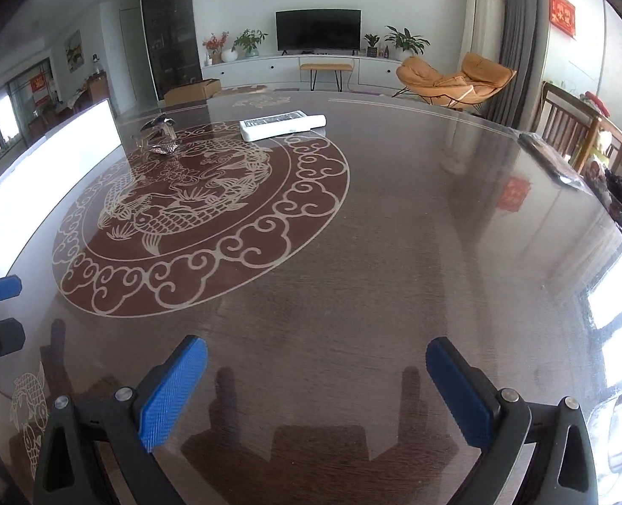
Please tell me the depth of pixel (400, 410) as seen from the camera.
The camera is 0.104 m from pixel (400, 410).
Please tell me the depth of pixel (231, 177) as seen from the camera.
The camera is 0.242 m from pixel (231, 177).
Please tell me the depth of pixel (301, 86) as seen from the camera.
The camera is 2.409 m from pixel (301, 86).
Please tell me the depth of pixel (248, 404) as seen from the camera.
The camera is 0.109 m from pixel (248, 404).
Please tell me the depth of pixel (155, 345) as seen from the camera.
The camera is 0.128 m from pixel (155, 345).
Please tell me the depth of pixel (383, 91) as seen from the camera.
The camera is 2.273 m from pixel (383, 91).
